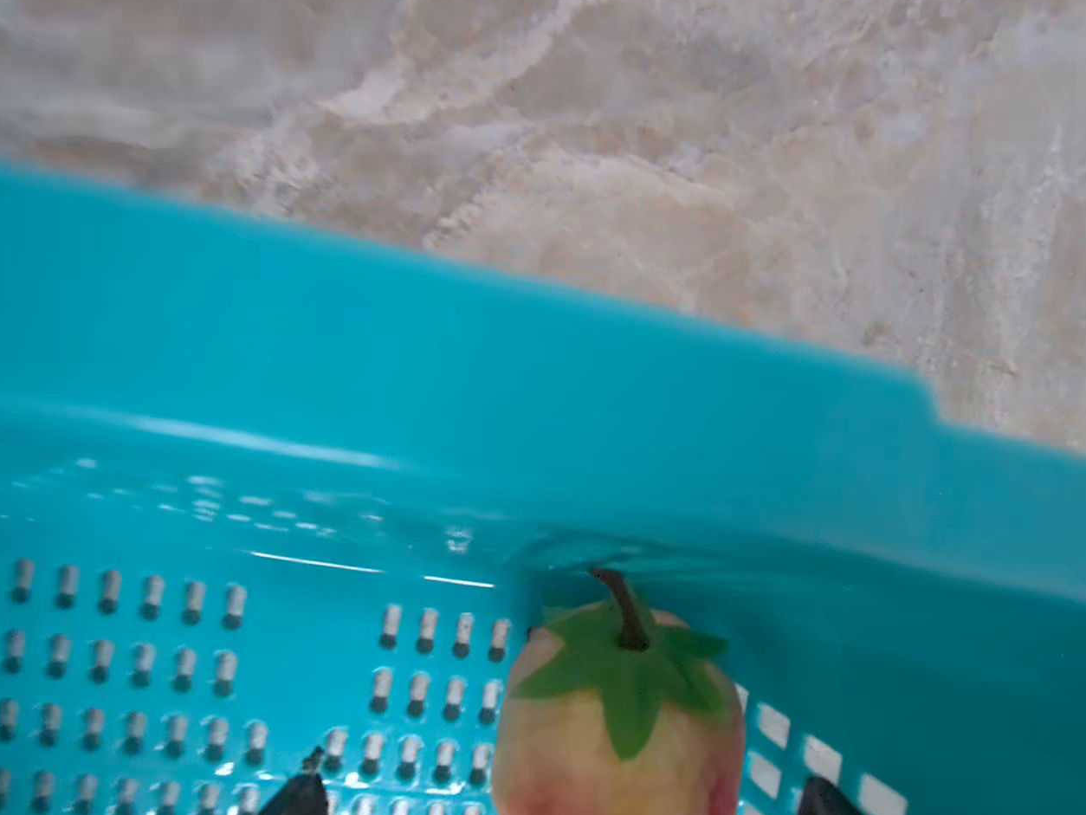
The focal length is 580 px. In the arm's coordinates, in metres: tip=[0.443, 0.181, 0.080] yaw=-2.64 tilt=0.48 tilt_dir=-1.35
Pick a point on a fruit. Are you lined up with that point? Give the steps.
Fruit: at (618, 784)
Spot straight below the gripper: (572, 772)
Offset right in the image ≈ 0.008 m
Offset up in the image ≈ -0.001 m
Image right, in the arm's axes = (cos(yaw), sin(yaw)) = (cos(-2.64), sin(-2.64)) = (-0.877, -0.481)
Image up, in the arm's axes = (-sin(yaw), cos(yaw)) = (0.481, -0.877)
Move = offset right * image right + offset up * image up = 0.008 * (-0.877, -0.481) + (-0.001) * (0.481, -0.877) = (-0.007, -0.003) m
Goal = tip + move = (0.443, 0.181) + (-0.007, -0.003) = (0.436, 0.178) m
Distance to move = sqrt((-0.007)^2 + (-0.003)^2) = 0.008 m
Lined up (within 0.02 m)? 0.008 < 0.02, so yes
